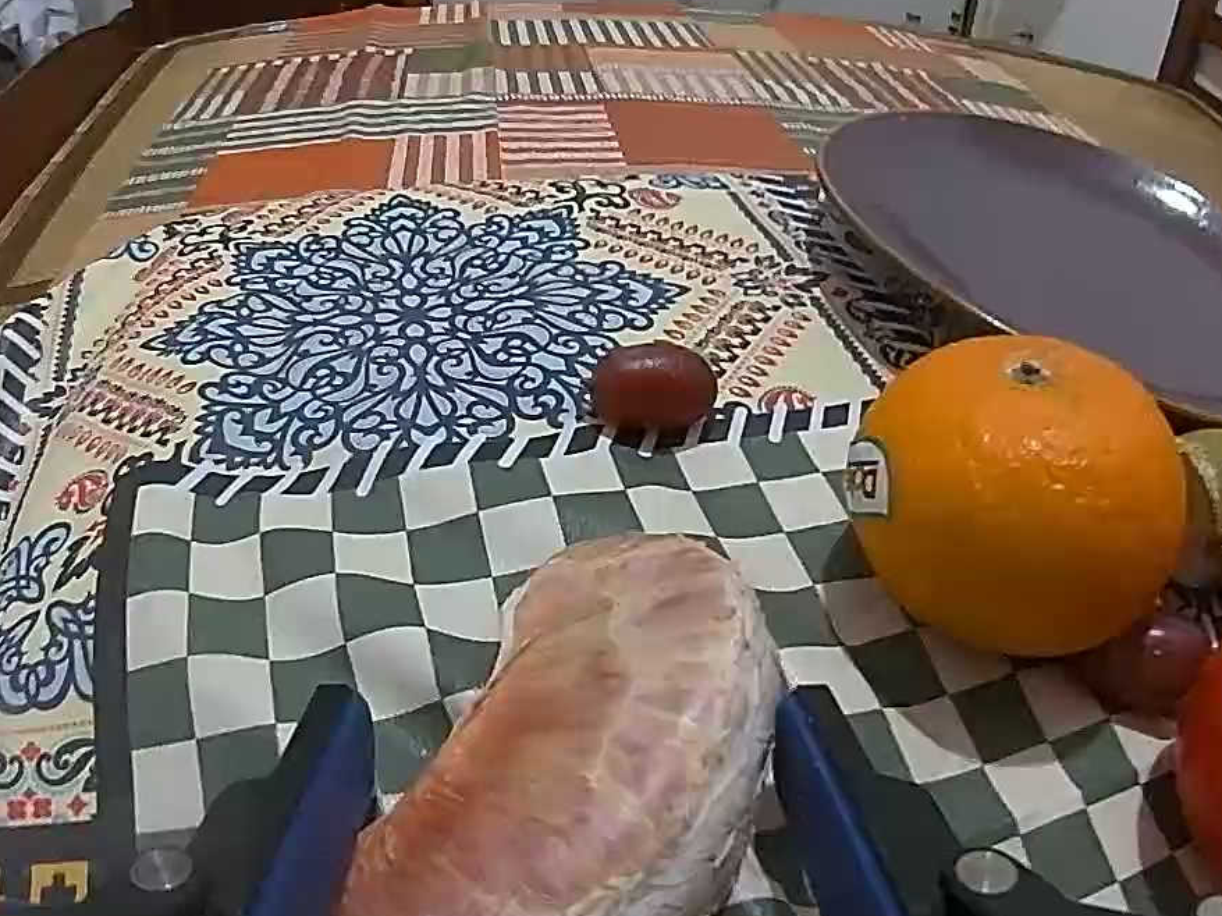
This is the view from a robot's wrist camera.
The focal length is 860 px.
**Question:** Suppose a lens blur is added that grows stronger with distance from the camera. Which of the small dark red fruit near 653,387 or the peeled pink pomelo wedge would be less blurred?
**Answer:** the peeled pink pomelo wedge

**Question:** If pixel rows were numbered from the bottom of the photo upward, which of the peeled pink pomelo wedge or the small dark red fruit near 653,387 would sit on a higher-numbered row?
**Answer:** the small dark red fruit

